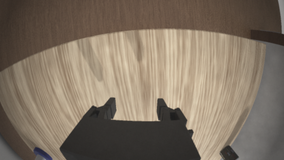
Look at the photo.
What's the z-distance of the spot at (x=169, y=46) from the camera?
Close to 16.2 cm.
Distance from the spot at (x=129, y=83) to the spot at (x=66, y=31)?
Best guess: 80.0 cm.
100 cm: is the spot at (x=172, y=6) farther than that from the camera? True or false?
false
How far does the can at pixel (x=229, y=154) lie from the point of view of this shot?
That's 32.3 cm.
Using depth, how far is the spot at (x=225, y=138) from the can at pixel (x=229, y=154)?
About 14.2 cm apart.
i need the depth for the spot at (x=195, y=94)
The depth is 20.3 cm.
